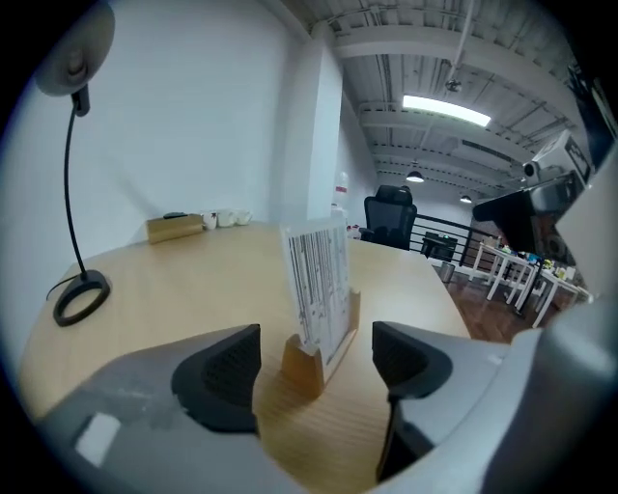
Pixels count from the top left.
Is the spot at pixel (366, 361) or the spot at pixel (386, 186) the nearer one? Answer: the spot at pixel (366, 361)
Can you tell how far the stand at (303, 370) is from the camera? Answer: ~10.0 centimetres
Could you check if the spot at pixel (318, 363) is closer to the camera than 6 centimetres? Answer yes or no. Answer: no
I need to know which of the spot at pixel (343, 375) and the spot at pixel (388, 295) is farther from the camera. Answer: the spot at pixel (388, 295)
Now determine: the spot at pixel (243, 261) or the spot at pixel (393, 149), which is farther from the camera? Answer: the spot at pixel (393, 149)
How far is the spot at pixel (318, 363) to the stand at (303, 370)? Answer: ~2.0 centimetres
The spot at pixel (343, 375) and the spot at pixel (388, 295): distance? Answer: ~18.2 centimetres
